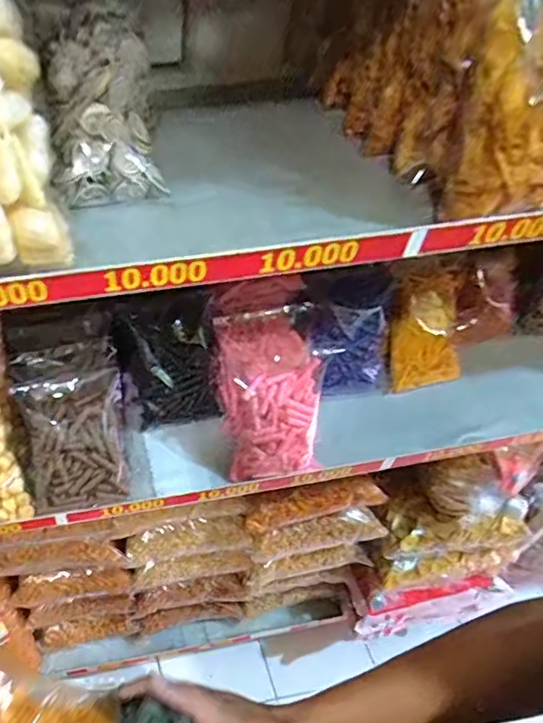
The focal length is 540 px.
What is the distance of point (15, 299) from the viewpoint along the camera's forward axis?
45.1 cm

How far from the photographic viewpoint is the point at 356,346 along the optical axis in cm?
89.7

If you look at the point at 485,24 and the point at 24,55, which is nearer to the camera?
the point at 24,55

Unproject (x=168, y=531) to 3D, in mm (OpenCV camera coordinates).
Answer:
(-187, 318, 938)

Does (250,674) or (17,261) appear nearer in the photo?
(17,261)

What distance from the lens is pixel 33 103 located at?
42.8 centimetres

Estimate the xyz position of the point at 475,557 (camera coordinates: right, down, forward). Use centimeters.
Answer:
(41.0, 41.6, 115.1)

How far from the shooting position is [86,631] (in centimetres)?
108.7

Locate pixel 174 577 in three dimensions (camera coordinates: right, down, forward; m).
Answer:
(-0.198, 0.455, 1.046)

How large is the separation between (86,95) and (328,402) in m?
0.537

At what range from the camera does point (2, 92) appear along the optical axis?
1.315ft

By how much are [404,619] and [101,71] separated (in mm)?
1191

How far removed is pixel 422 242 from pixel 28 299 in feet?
1.151

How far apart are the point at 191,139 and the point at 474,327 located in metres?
0.535

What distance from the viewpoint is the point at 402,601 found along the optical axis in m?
1.184

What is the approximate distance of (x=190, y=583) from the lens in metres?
1.090

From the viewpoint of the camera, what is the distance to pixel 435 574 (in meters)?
1.157

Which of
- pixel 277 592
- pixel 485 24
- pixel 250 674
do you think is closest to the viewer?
pixel 485 24

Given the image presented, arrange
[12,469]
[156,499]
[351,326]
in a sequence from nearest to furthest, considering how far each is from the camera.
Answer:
[12,469] < [156,499] < [351,326]

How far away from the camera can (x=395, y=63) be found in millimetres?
650

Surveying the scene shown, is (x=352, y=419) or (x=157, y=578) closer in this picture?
(x=352, y=419)

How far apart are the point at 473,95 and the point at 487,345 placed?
566 millimetres

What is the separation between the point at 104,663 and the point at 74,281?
109.3cm
